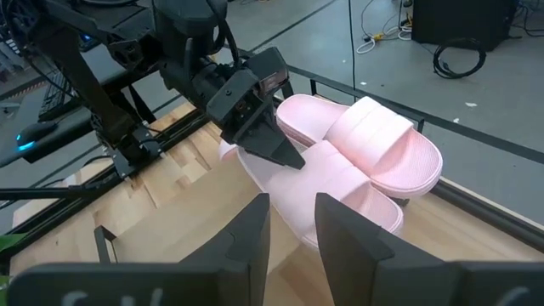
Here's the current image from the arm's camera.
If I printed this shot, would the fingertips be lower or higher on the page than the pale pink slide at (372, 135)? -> lower
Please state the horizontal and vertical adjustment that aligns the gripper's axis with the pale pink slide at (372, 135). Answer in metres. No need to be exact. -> right 0.11m / down 0.04m
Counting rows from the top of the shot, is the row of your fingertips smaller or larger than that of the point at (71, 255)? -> smaller
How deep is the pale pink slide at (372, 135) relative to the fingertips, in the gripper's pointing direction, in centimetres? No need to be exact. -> approx. 21cm
